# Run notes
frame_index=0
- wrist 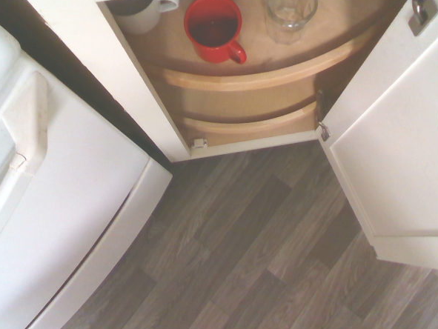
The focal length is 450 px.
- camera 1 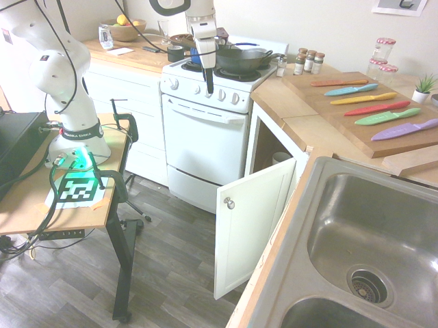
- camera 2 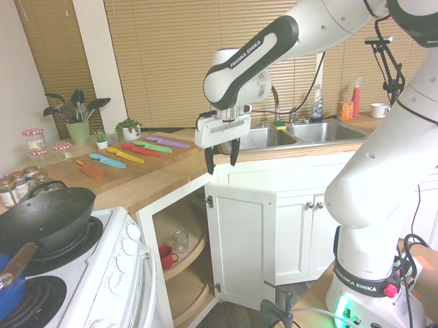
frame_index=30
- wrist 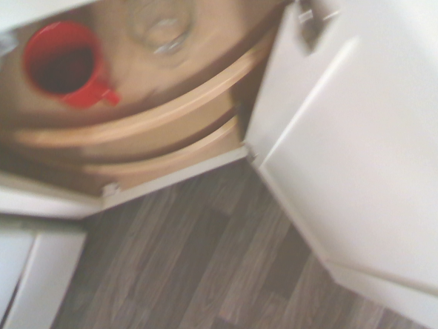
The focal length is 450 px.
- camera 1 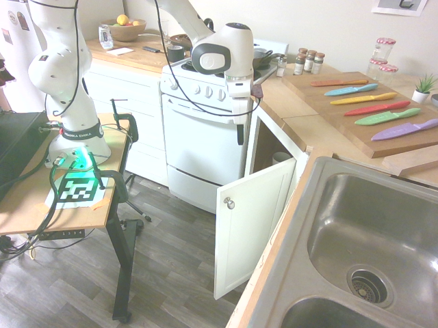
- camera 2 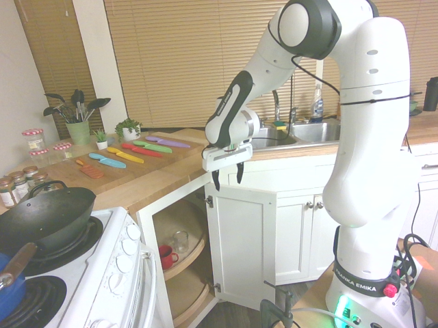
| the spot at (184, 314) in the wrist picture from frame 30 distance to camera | 106.6 cm |
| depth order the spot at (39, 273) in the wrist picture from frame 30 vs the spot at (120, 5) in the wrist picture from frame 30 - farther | The spot at (39, 273) in the wrist picture from frame 30 |
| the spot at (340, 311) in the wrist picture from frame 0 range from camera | 118.7 cm |
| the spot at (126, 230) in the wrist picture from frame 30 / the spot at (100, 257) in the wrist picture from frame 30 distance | 8.6 cm |
